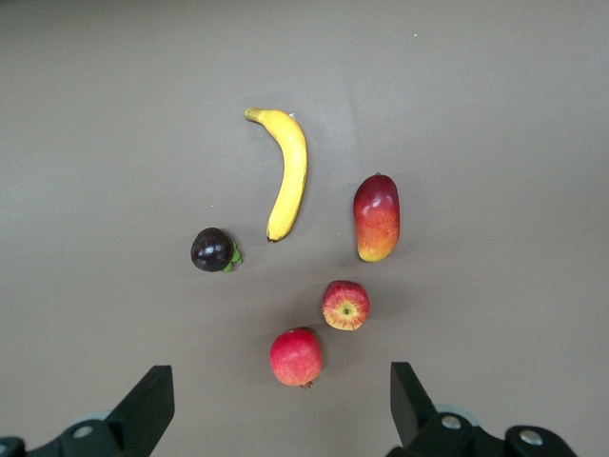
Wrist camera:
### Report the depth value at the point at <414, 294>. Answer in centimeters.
56.0

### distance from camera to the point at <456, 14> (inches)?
19.9

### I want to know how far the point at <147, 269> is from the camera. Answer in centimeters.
56.9

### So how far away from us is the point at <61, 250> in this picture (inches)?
22.4

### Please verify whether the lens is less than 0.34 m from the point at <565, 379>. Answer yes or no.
no

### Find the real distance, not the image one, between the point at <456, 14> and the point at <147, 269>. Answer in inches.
22.9

